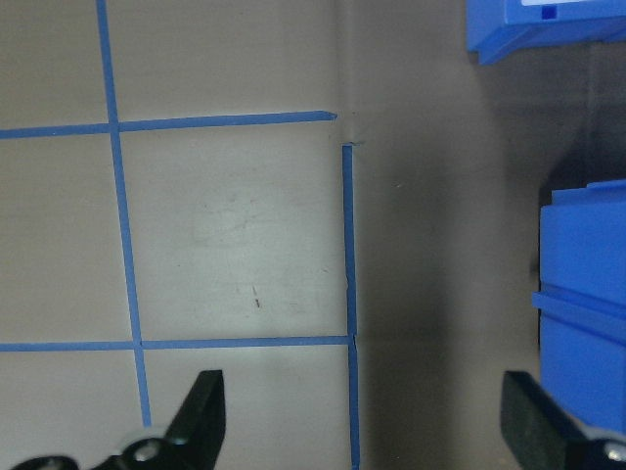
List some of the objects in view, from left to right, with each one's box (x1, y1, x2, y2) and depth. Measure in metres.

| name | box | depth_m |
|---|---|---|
| blue plastic bin | [467, 0, 626, 65] | 0.343 |
| blue plastic bin | [533, 181, 626, 433] | 0.369 |

